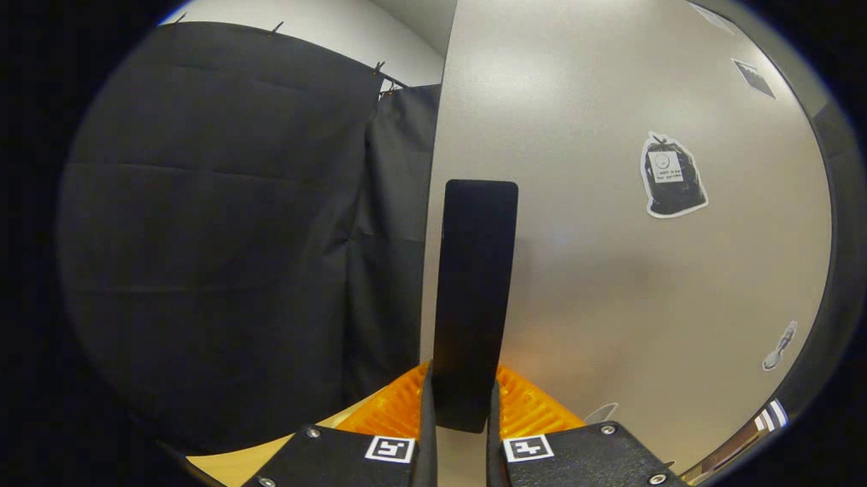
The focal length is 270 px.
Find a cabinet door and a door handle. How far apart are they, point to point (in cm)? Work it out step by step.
Cabinet door: at (619, 187), depth ≈ 13.3 cm
Door handle: at (476, 288), depth ≈ 11.6 cm
Gap across the image ≈ 10.2 cm
Depth gap = 13.3 - 11.6 = 1.7 cm
Total distance = sqrt(gap across the image^2 + depth gap^2) = sqrt(10.2^2 + 1.7^2) = 10.3 cm
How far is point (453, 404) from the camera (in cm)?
11.8
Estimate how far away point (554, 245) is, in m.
0.15
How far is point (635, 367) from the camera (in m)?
0.13
